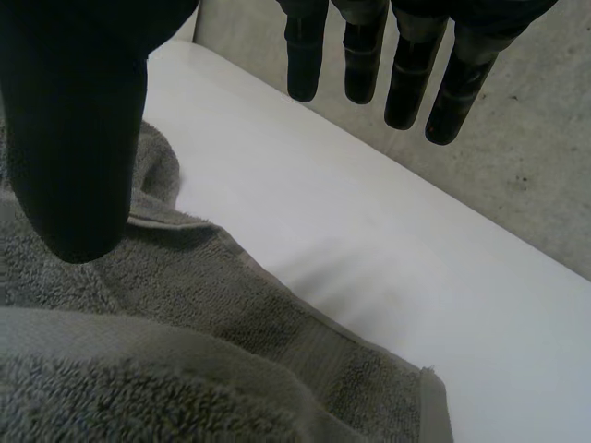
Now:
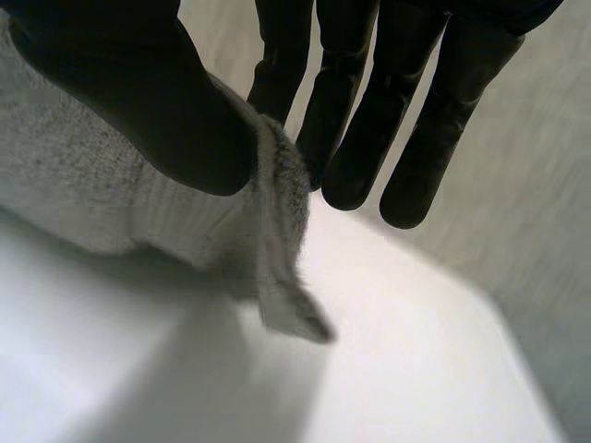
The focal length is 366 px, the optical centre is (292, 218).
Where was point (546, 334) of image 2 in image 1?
out of view
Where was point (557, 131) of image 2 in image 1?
out of view
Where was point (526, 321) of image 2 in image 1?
out of view
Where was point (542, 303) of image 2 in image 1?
out of view
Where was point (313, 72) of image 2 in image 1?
[551, 115]
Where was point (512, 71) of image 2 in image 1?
out of view
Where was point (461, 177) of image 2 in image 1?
out of view
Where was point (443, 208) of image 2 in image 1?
out of view
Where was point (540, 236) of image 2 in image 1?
out of view
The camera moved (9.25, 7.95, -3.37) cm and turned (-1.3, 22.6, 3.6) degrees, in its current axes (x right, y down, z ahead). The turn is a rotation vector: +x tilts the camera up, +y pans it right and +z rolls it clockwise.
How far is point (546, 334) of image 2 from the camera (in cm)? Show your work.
Match in image 1: out of view, so can't triangulate
Estimated depth ≈ 62.4 cm
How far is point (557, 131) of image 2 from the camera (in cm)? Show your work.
Match in image 1: out of view, so can't triangulate
Estimated depth ≈ 54.5 cm
